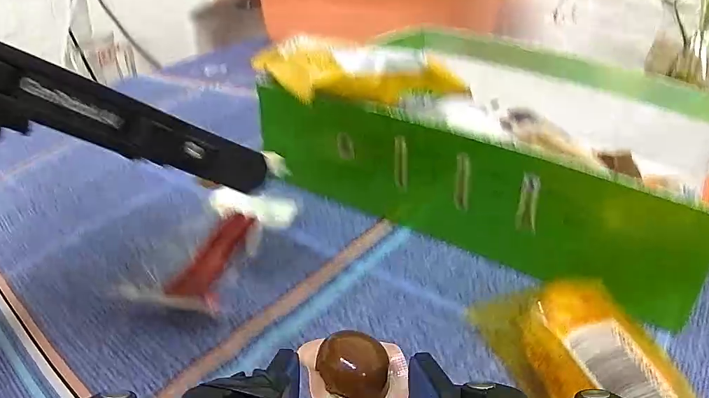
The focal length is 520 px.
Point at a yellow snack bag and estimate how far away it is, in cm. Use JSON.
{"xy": [304, 67], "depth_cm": 26.1}
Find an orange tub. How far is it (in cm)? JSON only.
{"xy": [347, 1], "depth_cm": 54.4}
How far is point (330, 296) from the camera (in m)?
0.251
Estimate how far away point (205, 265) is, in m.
0.266
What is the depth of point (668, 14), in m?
0.471
